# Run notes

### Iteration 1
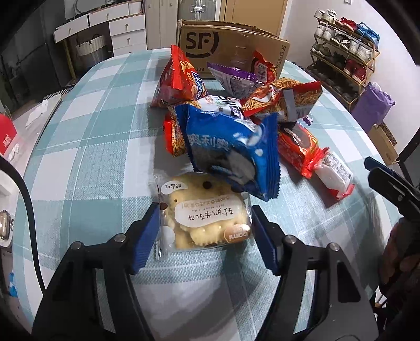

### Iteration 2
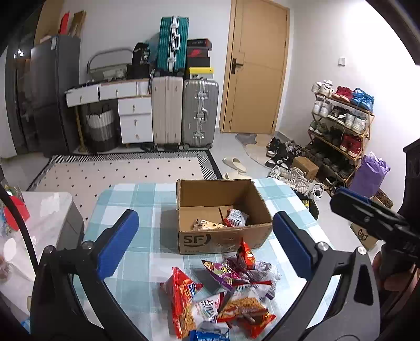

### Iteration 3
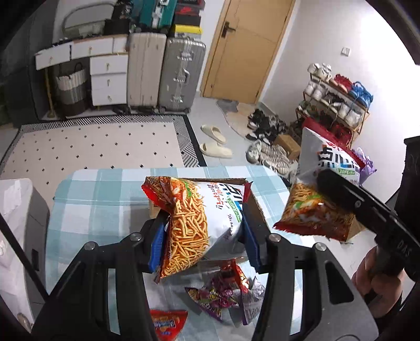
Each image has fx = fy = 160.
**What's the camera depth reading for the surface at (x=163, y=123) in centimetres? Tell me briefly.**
Close to 175 cm.

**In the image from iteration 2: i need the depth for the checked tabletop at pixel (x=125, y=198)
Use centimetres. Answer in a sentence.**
That's 57 cm.

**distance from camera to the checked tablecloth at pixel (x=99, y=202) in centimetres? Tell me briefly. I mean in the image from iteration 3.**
39 cm from the camera.

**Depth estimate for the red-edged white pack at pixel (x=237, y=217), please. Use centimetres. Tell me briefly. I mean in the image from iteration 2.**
About 50 cm from the camera.

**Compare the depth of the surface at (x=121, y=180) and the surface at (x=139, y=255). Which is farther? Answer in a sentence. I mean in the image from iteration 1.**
The surface at (x=121, y=180) sits farther back.

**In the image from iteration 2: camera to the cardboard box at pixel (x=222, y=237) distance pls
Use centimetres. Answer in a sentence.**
Its depth is about 38 cm.

